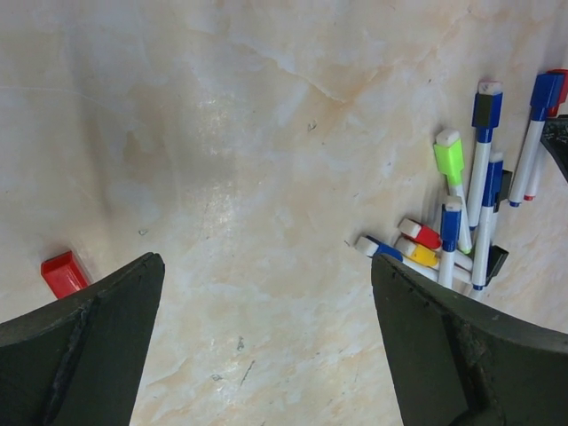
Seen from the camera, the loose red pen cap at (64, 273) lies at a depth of 154 mm.
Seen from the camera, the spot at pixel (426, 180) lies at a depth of 266 mm.
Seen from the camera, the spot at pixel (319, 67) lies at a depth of 193 mm.
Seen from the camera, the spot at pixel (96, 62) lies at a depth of 142 mm.
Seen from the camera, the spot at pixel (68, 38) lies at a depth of 135 mm.
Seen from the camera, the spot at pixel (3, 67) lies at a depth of 128 mm.
